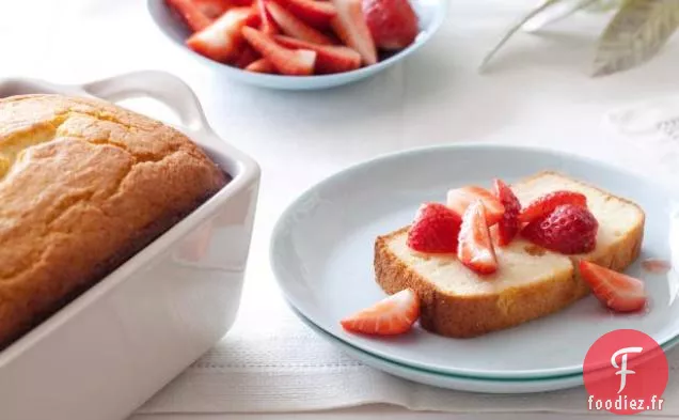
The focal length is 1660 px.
Depth reading at the baking dish handle at (154, 91)?
Options: 748 millimeters | 528 millimeters
Answer: 748 millimeters
Where along the depth axis is the point at (171, 32), counting from the camera?
Options: 965 millimeters | 1570 millimeters | 593 millimeters
Answer: 965 millimeters
What's the depth to the slice of pound cake at (514, 264)?
Options: 1447 millimeters | 188 millimeters | 372 millimeters | 733 millimeters
Answer: 733 millimeters
How far away from the viewer does the point at (410, 236) sit?
Options: 495 millimeters | 1736 millimeters | 1143 millimeters | 752 millimeters
Answer: 752 millimeters
In this picture, how far from the camera is the point at (25, 34)?
Options: 1696 millimeters | 368 millimeters | 1020 millimeters | 613 millimeters
Answer: 1020 millimeters
What's the spatial distance between the slice of pound cake at (514, 264) and the point at (373, 215)?
Options: 16 millimeters | 30 millimeters | 53 millimeters | 96 millimeters
Answer: 96 millimeters
What's the distance from my viewpoint to the point at (373, 215)?
Options: 366 millimeters | 804 millimeters
Answer: 804 millimeters
